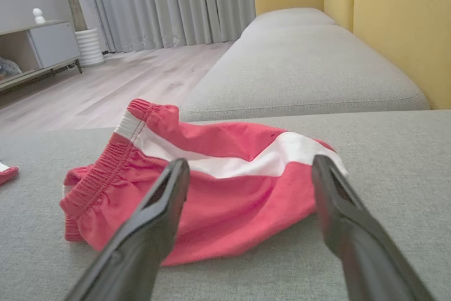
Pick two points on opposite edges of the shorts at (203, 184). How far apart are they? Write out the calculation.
Actual span ≈ 12.0 cm
Opposite edges: (187, 263), (216, 123)
Span in the image = √((216 - 187)² + (263 - 123)²) = 143 px
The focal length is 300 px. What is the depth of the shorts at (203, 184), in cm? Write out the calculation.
Depth = focal length · actual span / span in the image = 300 · 12.0 / 143 = 25.2 cm
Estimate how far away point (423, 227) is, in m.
0.237
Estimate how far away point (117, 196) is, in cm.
22.8
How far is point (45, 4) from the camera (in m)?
2.939
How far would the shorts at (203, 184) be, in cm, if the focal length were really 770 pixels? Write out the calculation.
Depth = focal length · actual span / span in the image = 770 · 12.0 / 143 = 64.6 cm
